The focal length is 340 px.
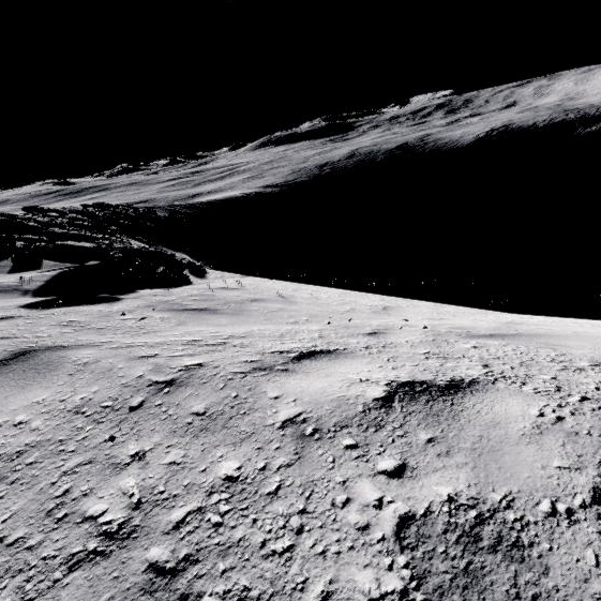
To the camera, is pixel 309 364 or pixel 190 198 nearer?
pixel 309 364

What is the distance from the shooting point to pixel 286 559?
3.67ft

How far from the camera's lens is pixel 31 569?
120 centimetres

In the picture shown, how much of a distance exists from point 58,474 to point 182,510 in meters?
0.68

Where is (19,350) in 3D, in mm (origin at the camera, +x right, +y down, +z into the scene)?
(-2247, 402, 2777)

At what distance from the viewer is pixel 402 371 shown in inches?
86.7

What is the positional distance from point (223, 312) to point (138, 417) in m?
3.55

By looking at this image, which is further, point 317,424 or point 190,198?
point 190,198

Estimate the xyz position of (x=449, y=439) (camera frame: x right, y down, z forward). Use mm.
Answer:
(621, 579, 1452)

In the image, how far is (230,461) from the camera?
150 cm

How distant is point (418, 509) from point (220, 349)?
6.63 ft

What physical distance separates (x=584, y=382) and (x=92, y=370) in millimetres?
3047

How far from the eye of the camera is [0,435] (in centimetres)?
185

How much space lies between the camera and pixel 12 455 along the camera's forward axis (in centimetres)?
170

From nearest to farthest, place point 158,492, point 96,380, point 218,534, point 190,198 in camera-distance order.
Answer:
point 218,534
point 158,492
point 96,380
point 190,198

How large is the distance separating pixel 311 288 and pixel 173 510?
23.3ft

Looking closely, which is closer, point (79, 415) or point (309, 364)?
point (79, 415)

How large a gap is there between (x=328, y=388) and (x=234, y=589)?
3.12ft

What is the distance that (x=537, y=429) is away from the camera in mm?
1442

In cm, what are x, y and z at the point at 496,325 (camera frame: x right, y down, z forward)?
(292, 37, 511)

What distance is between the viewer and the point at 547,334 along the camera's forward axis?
13.3 feet

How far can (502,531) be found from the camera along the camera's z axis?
3.63ft

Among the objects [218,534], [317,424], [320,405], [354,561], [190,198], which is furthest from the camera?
[190,198]
